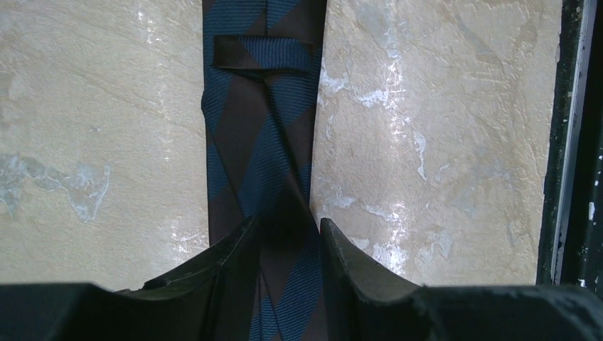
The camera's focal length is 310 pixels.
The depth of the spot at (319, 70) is 152 mm.
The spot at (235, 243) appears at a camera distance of 104 mm.
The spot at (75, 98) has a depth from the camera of 150 mm.
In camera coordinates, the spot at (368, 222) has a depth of 168 mm.
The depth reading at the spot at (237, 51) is 140 mm.
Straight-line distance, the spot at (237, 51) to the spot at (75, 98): 86 mm.
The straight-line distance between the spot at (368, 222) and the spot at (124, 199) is 131 mm.
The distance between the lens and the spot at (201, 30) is 148 mm.
